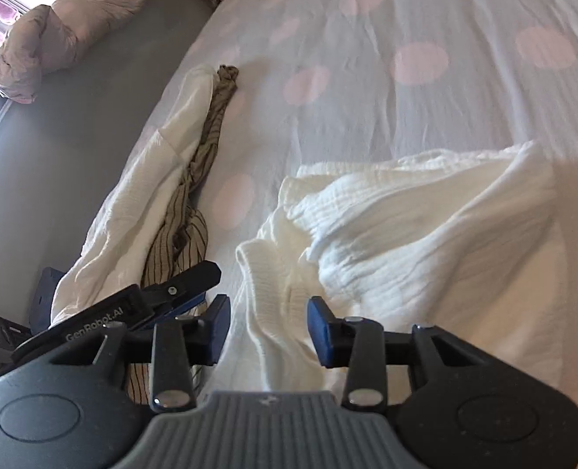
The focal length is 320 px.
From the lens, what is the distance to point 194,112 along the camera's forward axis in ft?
1.52

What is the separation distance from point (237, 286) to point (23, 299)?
4.262 feet

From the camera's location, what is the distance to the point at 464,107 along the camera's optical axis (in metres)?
0.26

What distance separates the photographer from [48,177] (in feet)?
3.66

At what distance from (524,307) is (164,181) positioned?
1.440ft

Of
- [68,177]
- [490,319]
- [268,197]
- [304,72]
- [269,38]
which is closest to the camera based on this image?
[490,319]

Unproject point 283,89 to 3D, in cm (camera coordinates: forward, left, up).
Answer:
(42.5, 0.6, 20.1)

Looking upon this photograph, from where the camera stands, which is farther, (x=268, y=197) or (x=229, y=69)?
(x=229, y=69)

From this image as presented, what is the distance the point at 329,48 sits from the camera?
0.40m

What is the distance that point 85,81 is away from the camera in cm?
119.1

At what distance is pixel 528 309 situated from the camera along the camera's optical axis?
0.493 feet

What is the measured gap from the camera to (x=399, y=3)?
1.169 ft

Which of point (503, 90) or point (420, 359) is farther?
point (503, 90)

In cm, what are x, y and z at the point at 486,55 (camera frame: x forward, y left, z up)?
(25.5, -20.7, 18.1)

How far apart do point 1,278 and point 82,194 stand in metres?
0.54

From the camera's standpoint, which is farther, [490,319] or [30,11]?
[30,11]

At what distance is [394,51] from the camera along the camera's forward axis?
33.0cm

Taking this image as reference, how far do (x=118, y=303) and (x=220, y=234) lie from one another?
235 mm

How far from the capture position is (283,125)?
39.3 centimetres

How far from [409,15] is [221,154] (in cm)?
33.0

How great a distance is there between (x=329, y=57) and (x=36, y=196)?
1.31 metres

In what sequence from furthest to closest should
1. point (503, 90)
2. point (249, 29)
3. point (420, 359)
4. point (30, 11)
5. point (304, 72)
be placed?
1. point (30, 11)
2. point (249, 29)
3. point (304, 72)
4. point (503, 90)
5. point (420, 359)

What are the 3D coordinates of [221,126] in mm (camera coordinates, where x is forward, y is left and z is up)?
(481, 103, 168)
